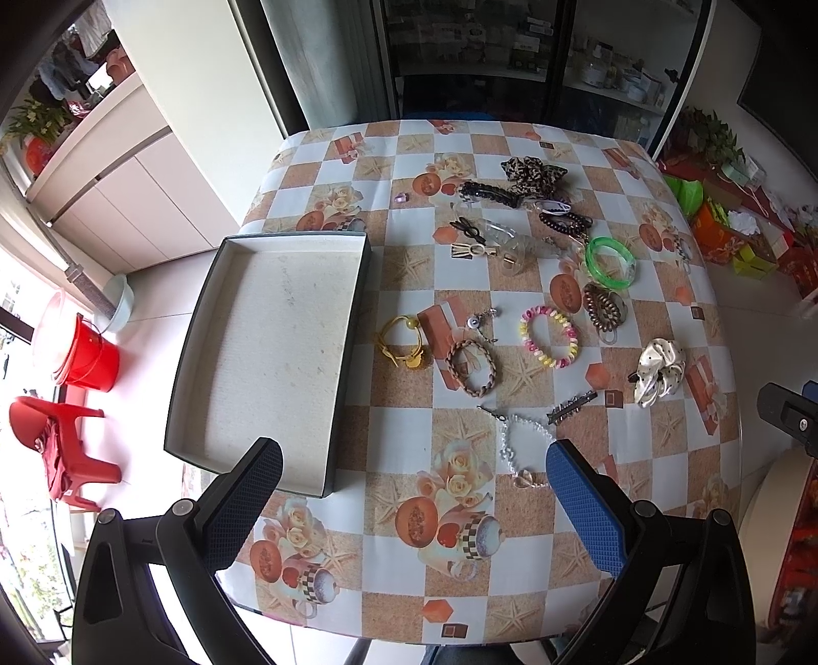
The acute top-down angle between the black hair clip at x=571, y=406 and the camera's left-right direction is 23°.
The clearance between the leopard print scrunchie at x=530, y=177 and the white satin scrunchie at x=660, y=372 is 0.225 m.
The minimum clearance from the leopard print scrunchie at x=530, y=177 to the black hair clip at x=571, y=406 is 0.247 m.
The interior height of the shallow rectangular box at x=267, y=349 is 0.028 m.
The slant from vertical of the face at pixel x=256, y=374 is 87°.
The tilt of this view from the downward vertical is 23°.
